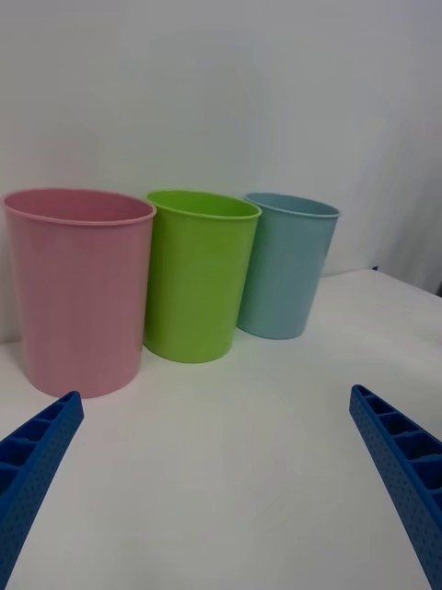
<question>Does point (398, 300) fall at a range of less than 0.5 m from the camera?</question>
<answer>No</answer>
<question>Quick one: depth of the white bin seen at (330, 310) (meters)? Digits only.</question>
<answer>Can't see any white bin</answer>
<question>What's the depth to point (331, 421) (meters)? Digits only.</question>
<answer>0.456</answer>
<question>What's the straight distance from point (406, 14) over to the pink bin seen at (79, 288) (meters)? Digits only.</question>
<answer>0.846</answer>
